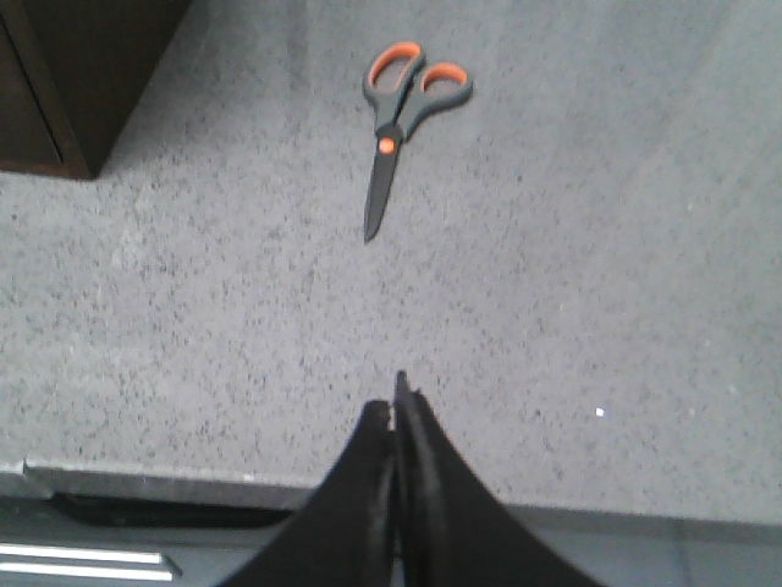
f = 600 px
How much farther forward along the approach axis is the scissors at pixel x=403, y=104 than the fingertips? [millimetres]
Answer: 349
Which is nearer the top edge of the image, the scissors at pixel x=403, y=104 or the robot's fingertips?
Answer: the scissors at pixel x=403, y=104
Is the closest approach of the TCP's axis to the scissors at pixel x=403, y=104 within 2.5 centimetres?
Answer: no
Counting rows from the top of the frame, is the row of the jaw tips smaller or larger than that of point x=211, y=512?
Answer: smaller
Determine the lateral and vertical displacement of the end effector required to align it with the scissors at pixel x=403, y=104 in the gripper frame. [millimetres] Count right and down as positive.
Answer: (6, -37)
